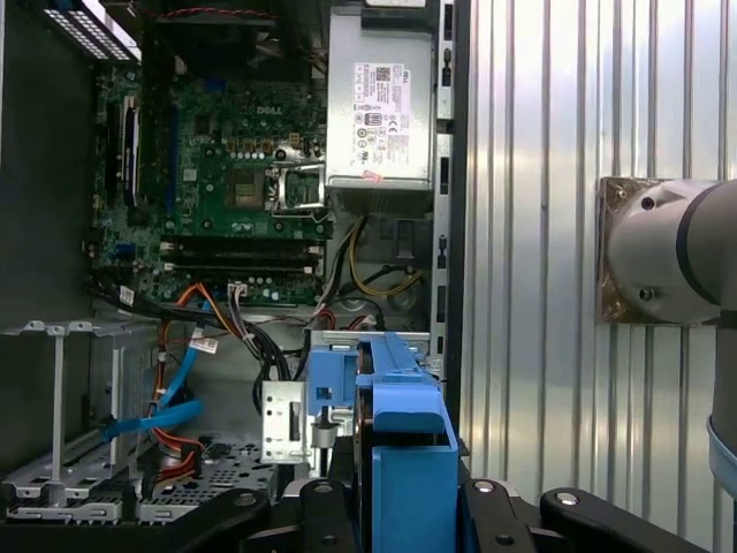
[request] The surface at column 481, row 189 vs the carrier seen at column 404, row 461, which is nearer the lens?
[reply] The carrier seen at column 404, row 461.
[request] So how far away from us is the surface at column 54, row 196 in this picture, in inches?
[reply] 16.0 in.
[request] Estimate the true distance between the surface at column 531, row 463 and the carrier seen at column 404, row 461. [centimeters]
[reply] 45.4 cm.
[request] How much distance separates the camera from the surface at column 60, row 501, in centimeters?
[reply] 33.0 cm.
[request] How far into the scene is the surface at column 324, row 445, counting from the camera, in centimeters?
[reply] 32.9 cm.
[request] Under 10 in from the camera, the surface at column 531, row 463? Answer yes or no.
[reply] No.
